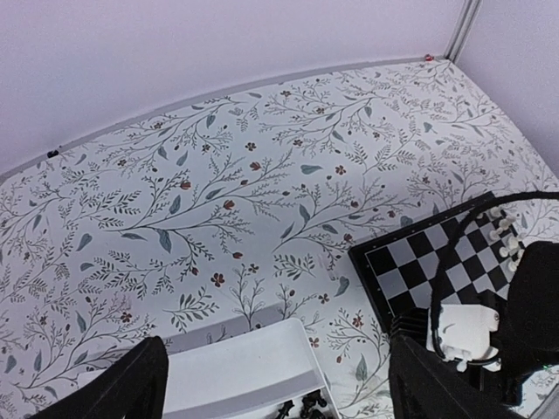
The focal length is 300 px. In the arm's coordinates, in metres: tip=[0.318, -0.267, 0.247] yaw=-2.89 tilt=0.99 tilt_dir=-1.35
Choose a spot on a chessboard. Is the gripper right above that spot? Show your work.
Chessboard: at (395, 264)
Going straight down, the gripper lands at: (268, 364)
Error right in the image ≈ 0.154 m
Error up in the image ≈ 0.113 m
Image right, in the arm's axes = (cos(yaw), sin(yaw)) = (cos(-2.89), sin(-2.89)) = (-0.969, -0.249)
Image up, in the arm's axes = (-sin(yaw), cos(yaw)) = (0.249, -0.969)
Move = error right × image right + error up × image up = 0.154 × (-0.969, -0.249) + 0.113 × (0.249, -0.969) = (-0.121, -0.148) m
Target = tip + move = (0.318, -0.267) + (-0.121, -0.148) = (0.197, -0.415) m
Distance to move = √((-0.121)² + (-0.148)²) = 0.191 m
Lined up (within 0.02 m)? 0.191 ≥ 0.02, so no
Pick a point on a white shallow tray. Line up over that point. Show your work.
White shallow tray: at (238, 377)
Going straight down, the gripper lands at: (268, 364)
Error right in the image ≈ -0.034 m
Error up in the image ≈ -0.016 m
Image right, in the arm's axes = (cos(yaw), sin(yaw)) = (cos(-2.89), sin(-2.89)) = (-0.969, -0.249)
Image up, in the arm's axes = (-sin(yaw), cos(yaw)) = (0.249, -0.969)
Move = error right × image right + error up × image up = -0.034 × (-0.969, -0.249) + (-0.016) × (0.249, -0.969) = (0.029, 0.024) m
Target = tip + move = (0.318, -0.267) + (0.029, 0.024) = (0.347, -0.243) m
Distance to move = √(0.029² + 0.024²) = 0.038 m
Already lined up (within 0.02 m)? 0.038 ≥ 0.02, so no
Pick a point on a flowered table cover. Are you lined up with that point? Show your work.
Flowered table cover: at (203, 224)
Going straight down, the gripper lands at: (268, 364)
Error right in the image ≈ -0.089 m
Error up in the image ≈ 0.175 m
Image right, in the arm's axes = (cos(yaw), sin(yaw)) = (cos(-2.89), sin(-2.89)) = (-0.969, -0.249)
Image up, in the arm's axes = (-sin(yaw), cos(yaw)) = (0.249, -0.969)
Move = error right × image right + error up × image up = -0.089 × (-0.969, -0.249) + 0.175 × (0.249, -0.969) = (0.130, -0.147) m
Target = tip + move = (0.318, -0.267) + (0.130, -0.147) = (0.448, -0.414) m
Distance to move = √(0.130² + (-0.147)²) = 0.196 m
Lined up (within 0.02 m)? 0.196 ≥ 0.02, so no
